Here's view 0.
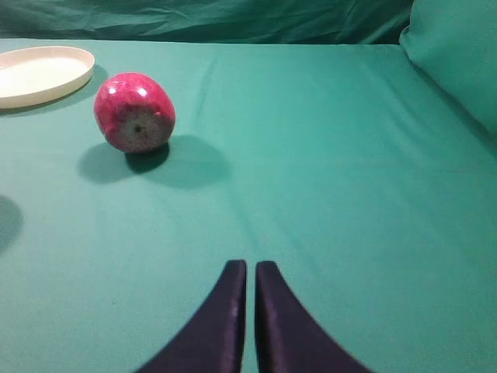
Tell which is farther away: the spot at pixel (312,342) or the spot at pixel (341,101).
the spot at pixel (341,101)

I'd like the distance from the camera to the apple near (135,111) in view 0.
363 mm

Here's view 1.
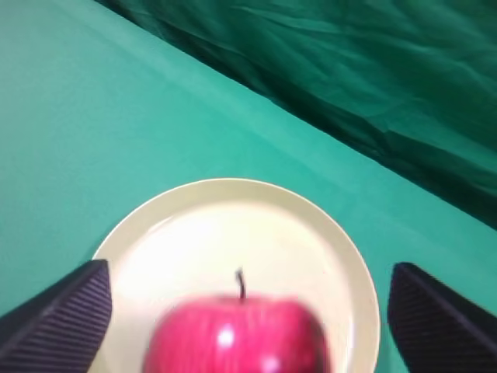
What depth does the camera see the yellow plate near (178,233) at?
288 mm

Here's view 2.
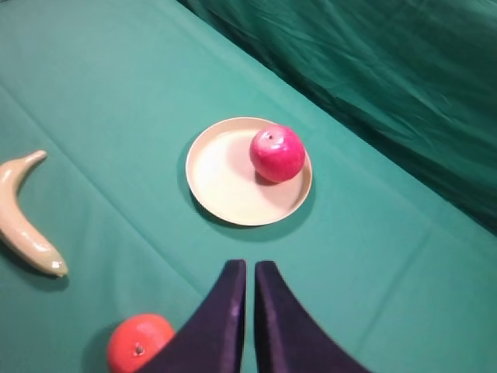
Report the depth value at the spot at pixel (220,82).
672 mm

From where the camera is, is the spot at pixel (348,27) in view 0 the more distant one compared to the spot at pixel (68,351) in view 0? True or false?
true

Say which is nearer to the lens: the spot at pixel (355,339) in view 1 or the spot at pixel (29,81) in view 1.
the spot at pixel (355,339) in view 1

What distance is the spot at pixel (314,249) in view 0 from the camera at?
303 mm

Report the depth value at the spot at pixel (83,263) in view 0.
298 mm

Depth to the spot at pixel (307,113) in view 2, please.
653 mm

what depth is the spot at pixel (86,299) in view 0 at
273 mm

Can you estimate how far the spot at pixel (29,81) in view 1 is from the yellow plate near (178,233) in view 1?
253 mm

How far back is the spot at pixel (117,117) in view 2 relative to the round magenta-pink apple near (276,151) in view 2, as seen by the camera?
95 mm

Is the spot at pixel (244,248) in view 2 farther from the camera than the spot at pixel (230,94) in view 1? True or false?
true

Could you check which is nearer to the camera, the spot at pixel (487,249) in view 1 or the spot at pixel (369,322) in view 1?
the spot at pixel (369,322) in view 1

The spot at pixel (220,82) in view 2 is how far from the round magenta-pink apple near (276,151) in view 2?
216 mm

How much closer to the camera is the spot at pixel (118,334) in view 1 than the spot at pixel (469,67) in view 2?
232 mm

